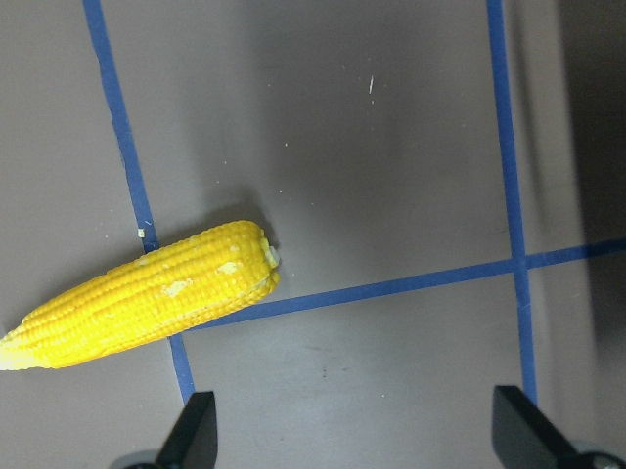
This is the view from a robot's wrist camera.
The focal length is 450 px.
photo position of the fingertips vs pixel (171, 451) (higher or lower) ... higher
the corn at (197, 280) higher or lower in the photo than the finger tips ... higher
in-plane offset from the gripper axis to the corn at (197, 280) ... left: 8 centimetres, then up: 2 centimetres
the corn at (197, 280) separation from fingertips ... 13 centimetres
